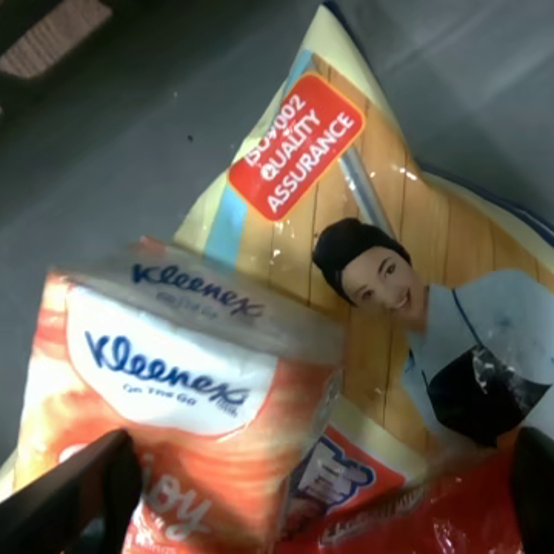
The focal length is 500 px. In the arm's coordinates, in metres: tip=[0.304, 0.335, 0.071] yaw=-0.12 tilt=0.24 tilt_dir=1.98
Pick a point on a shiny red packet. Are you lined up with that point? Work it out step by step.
Shiny red packet: at (431, 516)
Going straight down, the gripper lands at: (320, 455)
Gap right in the picture ≈ 0.022 m
Gap up in the picture ≈ -0.019 m
Picture right, in the arm's axes = (cos(yaw), sin(yaw)) = (cos(-0.12), sin(-0.12)) = (0.993, -0.120)
Picture up, in the arm's axes = (-sin(yaw), cos(yaw)) = (0.120, 0.993)
Move = gap right · picture right + gap up · picture up = 0.022 · (0.993, -0.120) + (-0.019) · (0.120, 0.993) = (0.020, -0.022) m
New position = tip + move = (0.304, 0.335) + (0.020, -0.022) = (0.324, 0.313) m
Distance to move = √(0.020² + (-0.022)²) = 0.030 m
Lined up (within 0.02 m)? 0.030 ≥ 0.02, so no
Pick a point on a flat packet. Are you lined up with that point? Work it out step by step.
Flat packet: at (479, 308)
Going straight down, the gripper lands at: (320, 455)
Gap right in the picture ≈ 0.030 m
Gap up in the picture ≈ 0.025 m
Picture right, in the arm's axes = (cos(yaw), sin(yaw)) = (cos(-0.12), sin(-0.12)) = (0.993, -0.120)
Picture up, in the arm's axes = (-sin(yaw), cos(yaw)) = (0.120, 0.993)
Move = gap right · picture right + gap up · picture up = 0.030 · (0.993, -0.120) + 0.025 · (0.120, 0.993) = (0.033, 0.021) m
New position = tip + move = (0.304, 0.335) + (0.033, 0.021) = (0.337, 0.356) m
Distance to move = √(0.033² + 0.021²) = 0.039 m
Lined up (within 0.02 m)? 0.039 ≥ 0.02, so no
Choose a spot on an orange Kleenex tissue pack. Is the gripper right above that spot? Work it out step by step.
Orange Kleenex tissue pack: at (179, 383)
Going straight down, the gripper lands at: (320, 455)
Gap right in the picture ≈ -0.022 m
Gap up in the picture ≈ 0.017 m
Picture right, in the arm's axes = (cos(yaw), sin(yaw)) = (cos(-0.12), sin(-0.12)) = (0.993, -0.120)
Picture up, in the arm's axes = (-sin(yaw), cos(yaw)) = (0.120, 0.993)
Move = gap right · picture right + gap up · picture up = -0.022 · (0.993, -0.120) + 0.017 · (0.120, 0.993) = (-0.020, 0.020) m
New position = tip + move = (0.304, 0.335) + (-0.020, 0.020) = (0.284, 0.355) m
Distance to move = √((-0.020)² + 0.020²) = 0.028 m
Lined up (within 0.02 m)? 0.028 ≥ 0.02, so no
